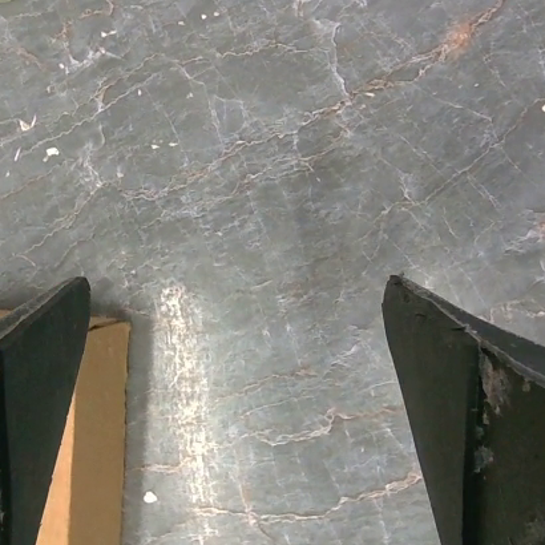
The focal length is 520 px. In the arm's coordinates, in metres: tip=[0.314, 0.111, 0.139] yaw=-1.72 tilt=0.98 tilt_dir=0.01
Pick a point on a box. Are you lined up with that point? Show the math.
Box: pixel (87, 488)
Spot straight below the gripper: (291, 283)
Error right in the image: about -0.096 m
Error up in the image: about -0.097 m
Image right, in the arm's axes = (cos(yaw), sin(yaw)) = (cos(-1.72), sin(-1.72)) = (-0.149, -0.989)
Image up, in the arm's axes = (-sin(yaw), cos(yaw)) = (0.989, -0.149)
Move = error right * image right + error up * image up = -0.096 * (-0.149, -0.989) + (-0.097) * (0.989, -0.149) = (-0.082, 0.109) m
Target = tip + move = (0.314, 0.111) + (-0.082, 0.109) = (0.232, 0.220) m
Distance to move = sqrt((-0.082)^2 + 0.109^2) = 0.136 m
Lined up (within 0.02 m)? 0.136 >= 0.02, so no
